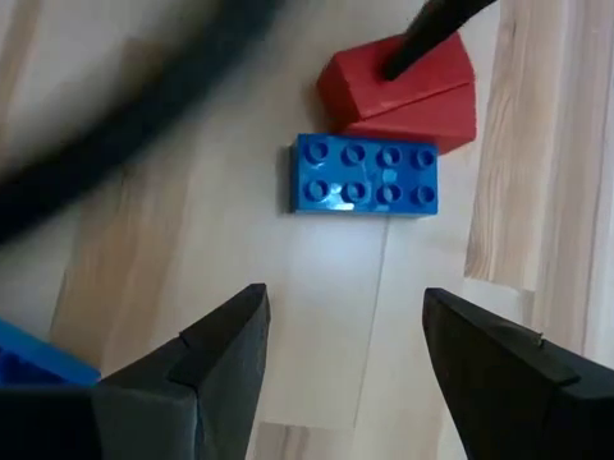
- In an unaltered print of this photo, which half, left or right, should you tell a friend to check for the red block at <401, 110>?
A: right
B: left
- A: right
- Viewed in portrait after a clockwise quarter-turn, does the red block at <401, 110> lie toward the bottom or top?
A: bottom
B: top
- A: bottom
